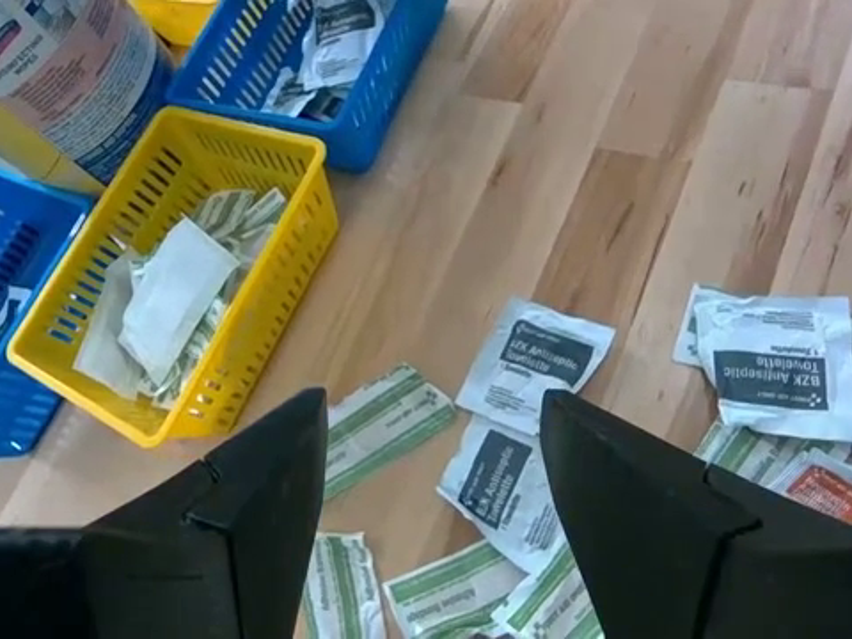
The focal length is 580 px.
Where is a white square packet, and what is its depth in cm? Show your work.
Location: (544, 352)
Edge pixels: (506, 425), (562, 314)
Size in the image = √((562 − 506)² + (425 − 314)²) = 124 px
Physical size ≈ 5.4 cm
Depth = focal length × physical size / size in the image = 580 × 5.4 / 124 = 25.3 cm
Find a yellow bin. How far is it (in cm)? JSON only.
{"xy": [199, 153], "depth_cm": 32.0}
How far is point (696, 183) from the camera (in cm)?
25.6
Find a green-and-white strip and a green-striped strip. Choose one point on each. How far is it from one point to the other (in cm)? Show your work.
Green-and-white strip: pixel (398, 410), depth ≈ 25.8 cm
Green-striped strip: pixel (480, 558), depth ≈ 22.7 cm
Difference across the image ≈ 6.2 cm
Depth difference = 25.8 − 22.7 = 3.1 cm
Total distance = √(difference across the image² + depth difference²) = √(6.2² + 3.1²) = 6.9 cm
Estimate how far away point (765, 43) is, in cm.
26.9
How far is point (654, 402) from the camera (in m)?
0.228
